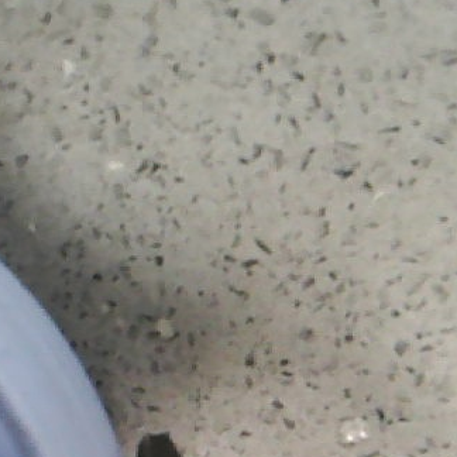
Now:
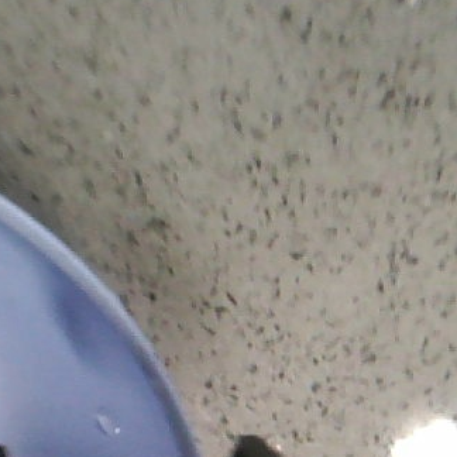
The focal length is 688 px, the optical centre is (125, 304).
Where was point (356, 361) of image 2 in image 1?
[455, 306]
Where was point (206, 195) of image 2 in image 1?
[204, 112]
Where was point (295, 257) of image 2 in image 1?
[342, 173]
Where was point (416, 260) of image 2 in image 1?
out of view
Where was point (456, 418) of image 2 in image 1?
out of view
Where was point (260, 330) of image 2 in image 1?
[307, 282]
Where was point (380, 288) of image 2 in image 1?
out of view
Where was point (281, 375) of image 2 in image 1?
[347, 339]
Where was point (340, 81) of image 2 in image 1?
out of view
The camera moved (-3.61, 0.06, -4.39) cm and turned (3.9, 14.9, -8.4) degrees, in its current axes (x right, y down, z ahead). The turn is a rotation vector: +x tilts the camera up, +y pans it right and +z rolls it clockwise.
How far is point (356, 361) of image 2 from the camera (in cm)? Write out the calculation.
Match in image 1: (455, 306)
Lens distortion: small
Without the rotation = (455, 306) rotated by (-3.9, -14.9, 8.4) degrees = (250, 383)
Shift in x = 250 - 356 = -106 px
Pixels from centre = 250 - 125 = 125 px
Depth = (focal length * move right - pixels from centre * move ahead) / shift = (688 * (-3.61) - 125 * (-4.39)) / (-106) = (-2483.68 - (-548.75)) / (-106) = -1934.93 / (-106) = 18.3 cm
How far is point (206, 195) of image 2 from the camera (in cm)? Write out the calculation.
Match in image 1: (204, 112)
Lens distortion: small
Without the rotation = (204, 112) rotated by (-3.9, -14.9, 8.4) degrees = (48, 162)
Shift in x = 48 - 206 = -158 px
Pixels from centre = 48 - 125 = -77 px
Depth = (focal length * move right - pixels from centre * move ahead) / shift = (688 * (-3.61) - (-77) * (-4.39)) / (-158) = (-2483.68 - 338.03) / (-158) = -2821.71 / (-158) = 17.9 cm
